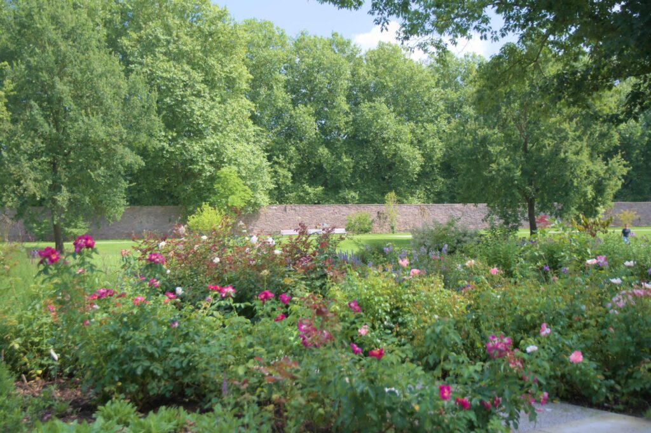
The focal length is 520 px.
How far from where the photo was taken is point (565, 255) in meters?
7.43

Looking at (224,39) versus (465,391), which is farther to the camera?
(224,39)

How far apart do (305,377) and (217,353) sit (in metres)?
0.75

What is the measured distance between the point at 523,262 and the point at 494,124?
11894 mm

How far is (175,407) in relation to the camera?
3197mm

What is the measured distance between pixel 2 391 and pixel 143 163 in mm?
19582

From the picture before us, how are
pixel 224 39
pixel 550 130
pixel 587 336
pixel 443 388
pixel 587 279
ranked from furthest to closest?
1. pixel 224 39
2. pixel 550 130
3. pixel 587 279
4. pixel 587 336
5. pixel 443 388

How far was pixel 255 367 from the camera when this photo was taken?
289 centimetres

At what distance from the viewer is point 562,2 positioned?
24.7ft

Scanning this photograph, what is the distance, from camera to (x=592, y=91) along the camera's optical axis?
9453mm

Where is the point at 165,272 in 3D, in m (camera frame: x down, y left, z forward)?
(0.51, 1.47, 4.81)

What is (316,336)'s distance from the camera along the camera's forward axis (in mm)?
2814

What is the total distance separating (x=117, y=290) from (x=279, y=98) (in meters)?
30.1

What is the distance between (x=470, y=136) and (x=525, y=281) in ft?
44.4

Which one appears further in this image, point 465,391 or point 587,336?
point 587,336

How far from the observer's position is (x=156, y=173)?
2911cm

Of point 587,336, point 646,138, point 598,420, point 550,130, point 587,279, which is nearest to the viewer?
point 598,420

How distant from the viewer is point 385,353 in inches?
120

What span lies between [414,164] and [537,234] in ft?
91.4

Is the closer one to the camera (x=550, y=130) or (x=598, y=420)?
(x=598, y=420)

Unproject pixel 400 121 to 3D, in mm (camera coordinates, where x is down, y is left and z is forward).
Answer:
(-7010, -5528, 38812)

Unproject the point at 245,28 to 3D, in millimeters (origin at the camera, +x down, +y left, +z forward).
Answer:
(-11454, 4912, 32031)

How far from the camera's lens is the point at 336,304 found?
12.9ft
